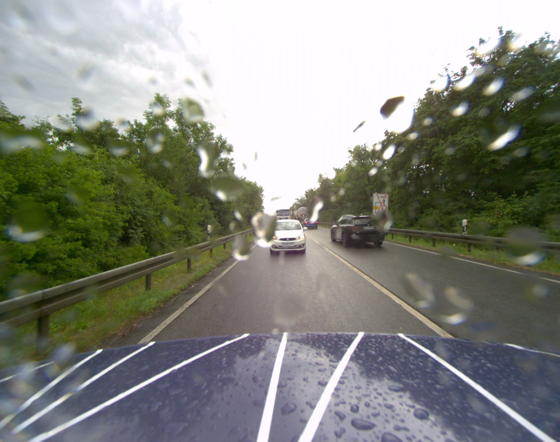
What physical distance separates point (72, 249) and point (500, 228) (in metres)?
13.8

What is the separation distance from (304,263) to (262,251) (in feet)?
11.7

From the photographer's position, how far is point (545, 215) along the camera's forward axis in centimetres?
822

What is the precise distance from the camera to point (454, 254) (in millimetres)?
8566

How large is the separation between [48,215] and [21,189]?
69cm

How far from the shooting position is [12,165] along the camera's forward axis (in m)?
4.72

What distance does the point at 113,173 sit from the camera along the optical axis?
856 centimetres

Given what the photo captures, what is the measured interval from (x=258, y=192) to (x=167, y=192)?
3622cm

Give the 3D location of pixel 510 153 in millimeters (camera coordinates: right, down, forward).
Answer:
(10761, -3148, 10084)

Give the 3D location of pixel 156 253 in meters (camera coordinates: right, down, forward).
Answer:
(-5.30, 1.39, 9.79)

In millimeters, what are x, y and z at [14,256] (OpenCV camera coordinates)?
(-4038, 544, 3522)

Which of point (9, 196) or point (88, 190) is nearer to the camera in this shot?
point (9, 196)

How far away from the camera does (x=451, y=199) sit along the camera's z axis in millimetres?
14087

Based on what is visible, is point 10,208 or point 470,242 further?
point 470,242

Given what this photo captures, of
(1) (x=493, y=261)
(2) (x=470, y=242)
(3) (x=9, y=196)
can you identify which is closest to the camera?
(3) (x=9, y=196)

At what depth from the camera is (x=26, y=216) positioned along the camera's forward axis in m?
4.68

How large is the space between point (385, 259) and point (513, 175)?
920 cm

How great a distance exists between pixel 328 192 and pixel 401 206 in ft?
86.2

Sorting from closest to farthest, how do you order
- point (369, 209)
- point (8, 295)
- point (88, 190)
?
point (8, 295)
point (88, 190)
point (369, 209)

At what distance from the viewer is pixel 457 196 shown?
13184 mm

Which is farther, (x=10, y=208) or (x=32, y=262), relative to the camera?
(x=10, y=208)

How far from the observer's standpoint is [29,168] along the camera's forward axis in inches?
203

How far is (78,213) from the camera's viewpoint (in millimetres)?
5404
